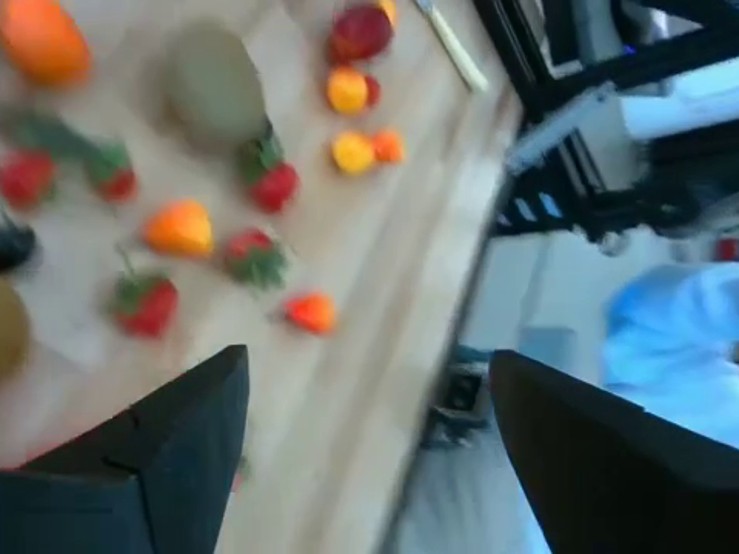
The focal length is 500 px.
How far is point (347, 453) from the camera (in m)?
0.380
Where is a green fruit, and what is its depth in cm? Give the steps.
Location: (214, 91)
Opposite edges: (168, 99), (255, 70)
Span in pixels = sqrt((255 - 168)**2 + (99 - 70)**2) = 92 px
True span ~ 5.4 cm
Depth = focal length * true span / span in pixels = 500 * 5.4 / 92 = 29.3 cm
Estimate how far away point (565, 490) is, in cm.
7.9
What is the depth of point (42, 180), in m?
0.228
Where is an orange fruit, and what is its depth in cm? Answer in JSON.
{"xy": [42, 43], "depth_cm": 21.0}
